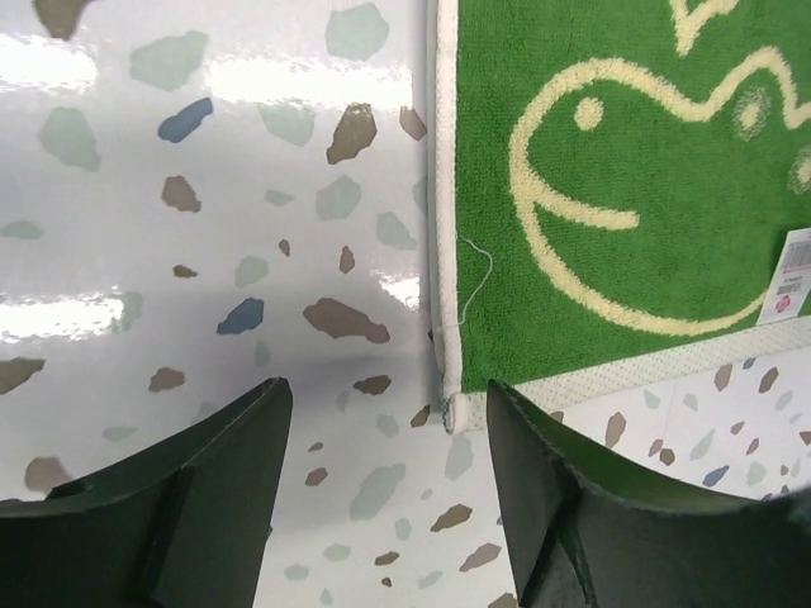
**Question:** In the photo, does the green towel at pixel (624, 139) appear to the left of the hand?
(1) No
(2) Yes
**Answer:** 1

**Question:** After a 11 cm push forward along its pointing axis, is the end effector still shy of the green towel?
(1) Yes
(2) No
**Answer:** 2

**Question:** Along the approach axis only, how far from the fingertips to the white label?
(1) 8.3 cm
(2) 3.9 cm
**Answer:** 1

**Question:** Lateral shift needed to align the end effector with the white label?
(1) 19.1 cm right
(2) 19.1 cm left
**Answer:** 1

